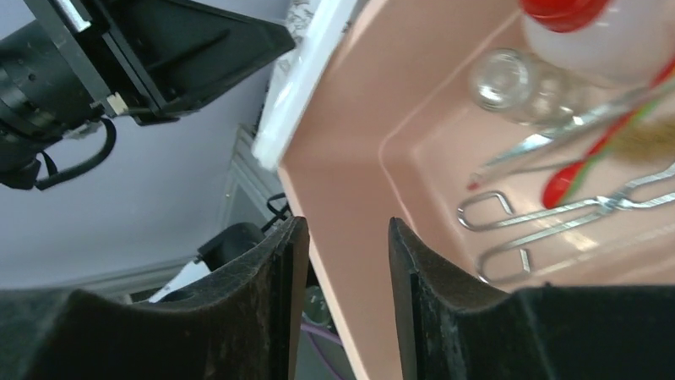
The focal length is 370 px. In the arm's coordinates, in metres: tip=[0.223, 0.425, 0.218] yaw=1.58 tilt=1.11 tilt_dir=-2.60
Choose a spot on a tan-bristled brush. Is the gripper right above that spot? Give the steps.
Tan-bristled brush: at (652, 140)
Going straight down, the gripper lands at: (537, 203)
Offset right in the image ≈ 0.074 m
Offset up in the image ≈ 0.043 m
Image right, in the arm's axes = (cos(yaw), sin(yaw)) = (cos(1.58), sin(1.58)) = (-0.009, 1.000)
Image up, in the arm's axes = (-sin(yaw), cos(yaw)) = (-1.000, -0.009)
Move = offset right × image right + offset up × image up = 0.074 × (-0.009, 1.000) + 0.043 × (-1.000, -0.009) = (-0.044, 0.074) m
New position = tip + move = (0.223, 0.425) + (-0.044, 0.074) = (0.179, 0.499) m
Distance to move = √((-0.044)² + 0.074²) = 0.086 m
Lined up (within 0.02 m)? 0.086 ≥ 0.02, so no
